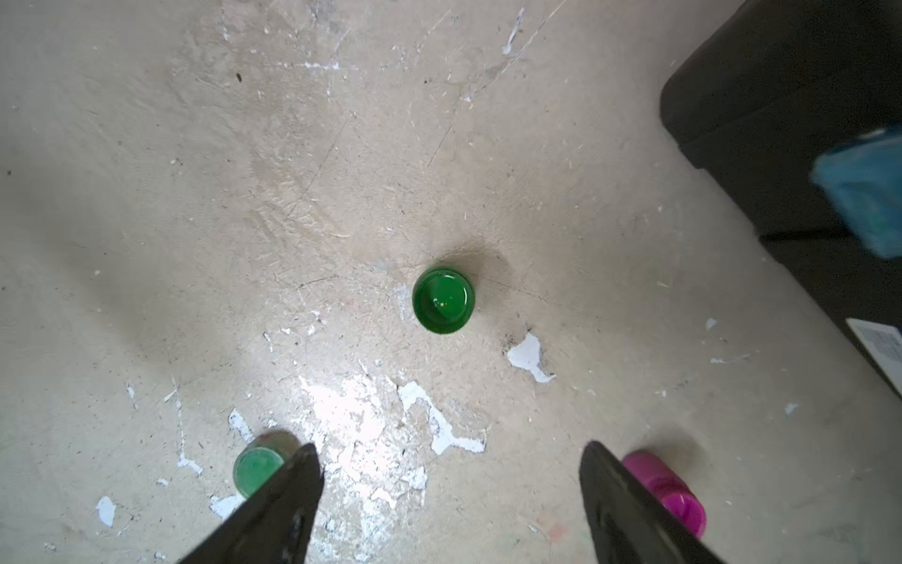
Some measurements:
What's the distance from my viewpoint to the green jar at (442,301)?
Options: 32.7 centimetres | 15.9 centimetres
15.9 centimetres

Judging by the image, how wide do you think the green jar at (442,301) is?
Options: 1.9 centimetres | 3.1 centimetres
3.1 centimetres

